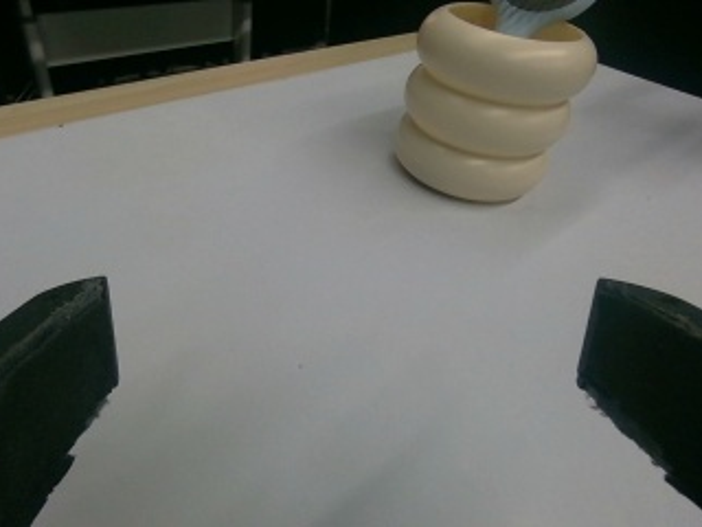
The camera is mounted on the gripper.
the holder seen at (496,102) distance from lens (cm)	27.3
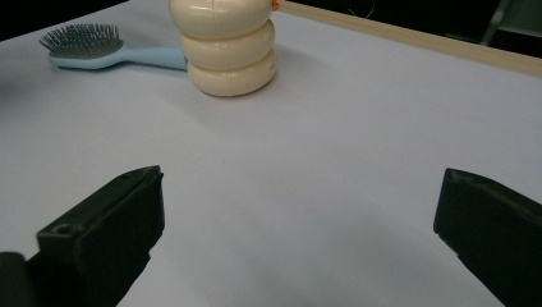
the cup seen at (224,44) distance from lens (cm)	26.1
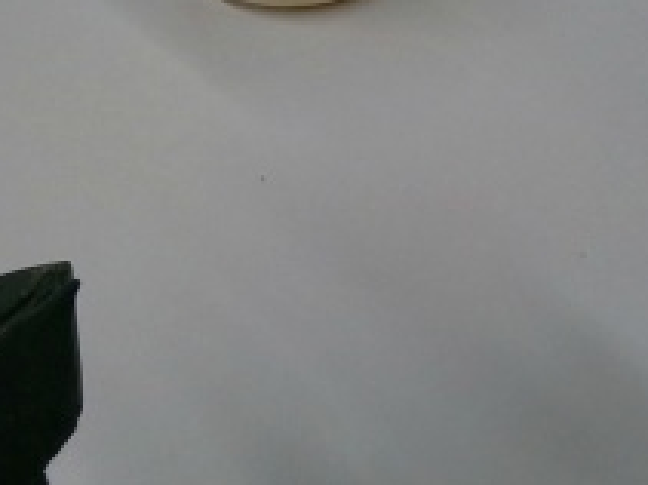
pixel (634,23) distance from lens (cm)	26.7
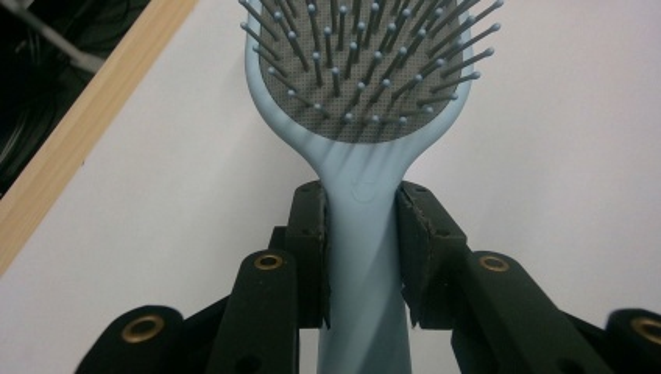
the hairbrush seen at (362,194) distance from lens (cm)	9.7
